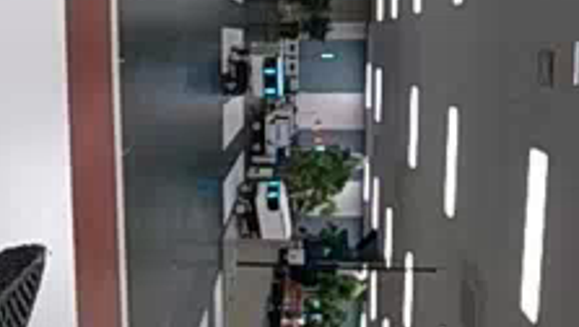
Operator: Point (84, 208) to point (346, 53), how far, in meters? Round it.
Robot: 6.9 m
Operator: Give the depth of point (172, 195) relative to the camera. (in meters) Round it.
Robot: 4.4 m
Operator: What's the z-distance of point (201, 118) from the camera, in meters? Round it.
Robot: 5.5 m
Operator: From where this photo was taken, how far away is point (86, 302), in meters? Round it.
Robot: 2.8 m
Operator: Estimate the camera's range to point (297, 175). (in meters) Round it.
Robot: 8.5 m
